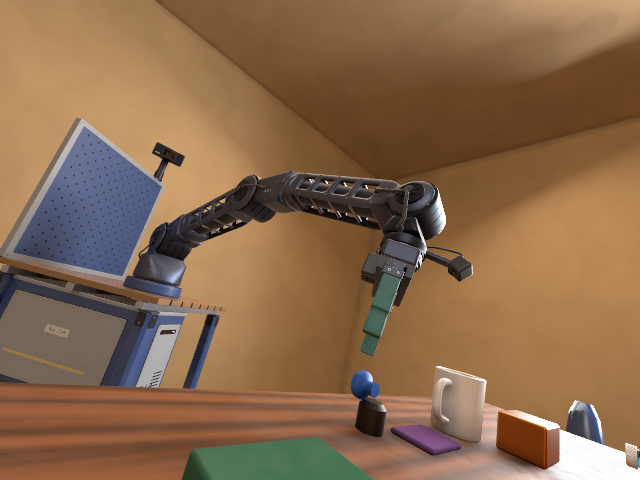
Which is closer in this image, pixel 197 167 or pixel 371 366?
pixel 197 167

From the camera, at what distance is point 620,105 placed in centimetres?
213.9

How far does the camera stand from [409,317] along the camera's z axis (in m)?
3.01

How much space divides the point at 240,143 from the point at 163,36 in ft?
3.24

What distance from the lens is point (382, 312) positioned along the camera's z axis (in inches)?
12.36

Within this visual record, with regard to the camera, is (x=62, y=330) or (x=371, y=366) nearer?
(x=62, y=330)

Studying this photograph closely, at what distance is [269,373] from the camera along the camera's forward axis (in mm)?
2714

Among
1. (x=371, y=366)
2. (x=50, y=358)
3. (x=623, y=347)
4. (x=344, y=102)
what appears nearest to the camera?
(x=50, y=358)

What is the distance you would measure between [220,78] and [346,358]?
3331mm

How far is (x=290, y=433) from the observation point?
28.5 cm

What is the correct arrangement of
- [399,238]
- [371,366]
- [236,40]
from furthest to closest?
1. [371,366]
2. [236,40]
3. [399,238]

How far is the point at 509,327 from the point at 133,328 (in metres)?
2.66

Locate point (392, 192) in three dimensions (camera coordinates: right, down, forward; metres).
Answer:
(0.119, -0.078, 0.451)

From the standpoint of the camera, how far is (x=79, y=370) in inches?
33.25

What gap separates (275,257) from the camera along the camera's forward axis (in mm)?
2831

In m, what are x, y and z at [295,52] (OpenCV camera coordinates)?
(-0.212, -1.621, 2.378)

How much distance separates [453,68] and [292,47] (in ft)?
4.37

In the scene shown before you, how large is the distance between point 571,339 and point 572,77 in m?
1.93

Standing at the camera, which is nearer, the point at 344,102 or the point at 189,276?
the point at 189,276

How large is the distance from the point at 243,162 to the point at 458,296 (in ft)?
8.13

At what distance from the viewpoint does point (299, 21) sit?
6.949 feet

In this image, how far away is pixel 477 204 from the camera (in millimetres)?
2903

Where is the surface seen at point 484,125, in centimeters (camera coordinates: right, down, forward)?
(157.5, -109.6, 263.4)
